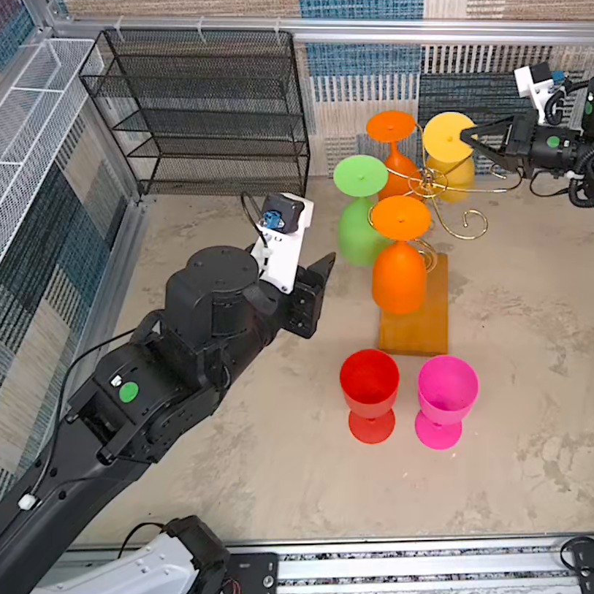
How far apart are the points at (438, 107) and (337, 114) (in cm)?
20.7
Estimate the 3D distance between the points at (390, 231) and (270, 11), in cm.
50.9
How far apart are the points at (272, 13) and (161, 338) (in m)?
0.689
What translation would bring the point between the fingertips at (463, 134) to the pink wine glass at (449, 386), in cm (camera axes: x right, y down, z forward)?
-1.4, 36.2, 3.9
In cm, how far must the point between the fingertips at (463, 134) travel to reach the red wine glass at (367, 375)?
36.3
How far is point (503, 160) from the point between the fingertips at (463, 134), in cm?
7.7
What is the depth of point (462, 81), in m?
1.093
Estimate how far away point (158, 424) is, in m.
0.416
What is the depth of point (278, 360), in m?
0.960
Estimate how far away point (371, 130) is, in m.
0.845
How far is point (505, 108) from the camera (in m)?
1.146
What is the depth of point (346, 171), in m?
0.771
